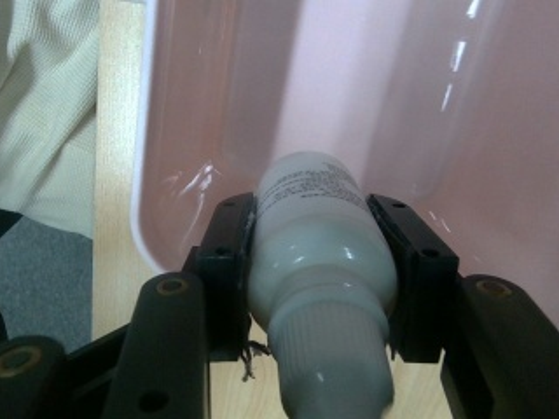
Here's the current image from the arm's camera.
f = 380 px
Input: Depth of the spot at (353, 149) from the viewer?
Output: around 23.7 centimetres
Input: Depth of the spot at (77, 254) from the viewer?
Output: around 92.2 centimetres
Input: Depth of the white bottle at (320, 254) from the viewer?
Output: around 7.4 centimetres
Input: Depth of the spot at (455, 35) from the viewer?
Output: around 21.3 centimetres
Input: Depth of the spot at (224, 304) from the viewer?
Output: around 7.8 centimetres
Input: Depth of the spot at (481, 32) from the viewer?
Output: around 21.2 centimetres
